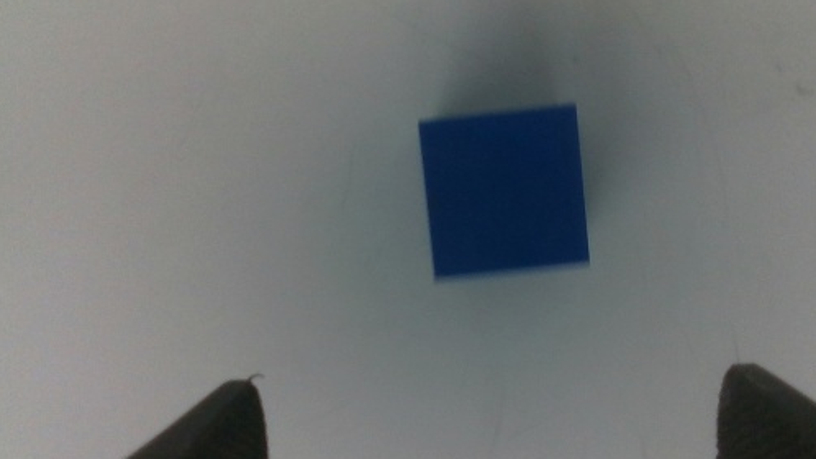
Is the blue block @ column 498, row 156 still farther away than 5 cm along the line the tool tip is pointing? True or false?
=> true
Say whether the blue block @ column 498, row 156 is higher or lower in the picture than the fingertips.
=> higher
